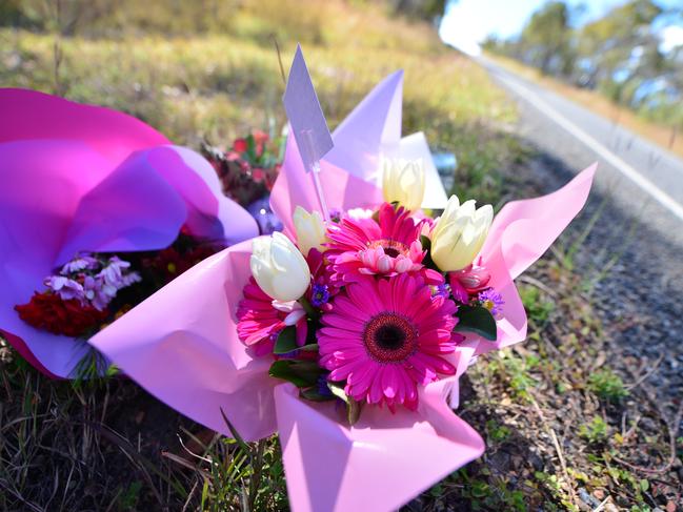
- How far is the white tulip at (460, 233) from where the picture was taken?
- 42 centimetres
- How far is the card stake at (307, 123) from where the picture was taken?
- 46 centimetres
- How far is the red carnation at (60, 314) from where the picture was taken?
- 52 centimetres
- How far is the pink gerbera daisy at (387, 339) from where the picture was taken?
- 42 centimetres
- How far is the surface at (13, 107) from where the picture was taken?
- 52 centimetres
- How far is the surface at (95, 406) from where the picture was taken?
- 54 centimetres
